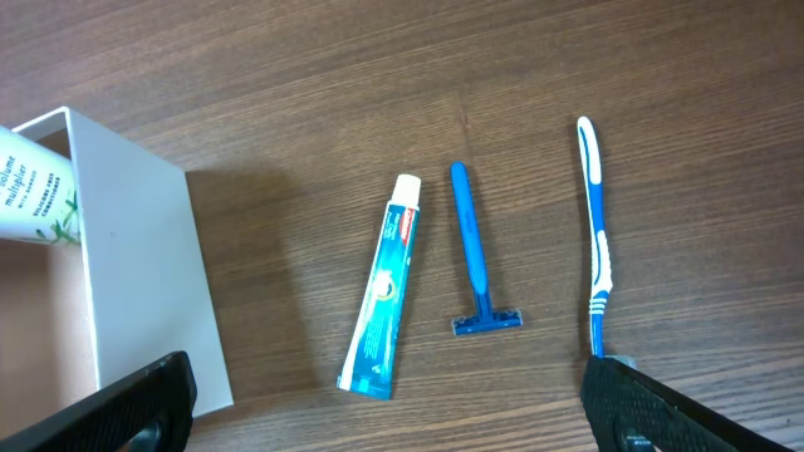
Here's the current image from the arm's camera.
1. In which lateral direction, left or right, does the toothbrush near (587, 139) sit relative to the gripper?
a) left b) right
b) right
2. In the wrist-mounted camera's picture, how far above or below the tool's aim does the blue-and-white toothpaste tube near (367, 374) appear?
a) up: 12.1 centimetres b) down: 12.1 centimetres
b) down: 12.1 centimetres
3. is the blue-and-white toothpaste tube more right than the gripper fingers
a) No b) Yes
a) No
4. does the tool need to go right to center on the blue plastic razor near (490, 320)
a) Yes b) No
a) Yes
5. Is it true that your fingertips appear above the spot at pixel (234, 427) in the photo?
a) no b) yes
b) yes
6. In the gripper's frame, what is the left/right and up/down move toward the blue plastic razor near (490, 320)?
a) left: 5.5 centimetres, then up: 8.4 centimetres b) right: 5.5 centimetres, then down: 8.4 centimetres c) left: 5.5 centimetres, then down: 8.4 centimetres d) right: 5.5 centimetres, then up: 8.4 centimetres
b) right: 5.5 centimetres, then down: 8.4 centimetres
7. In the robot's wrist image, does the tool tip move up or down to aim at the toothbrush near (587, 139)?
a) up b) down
a) up
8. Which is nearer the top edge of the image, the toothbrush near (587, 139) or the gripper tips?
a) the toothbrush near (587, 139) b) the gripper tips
a) the toothbrush near (587, 139)
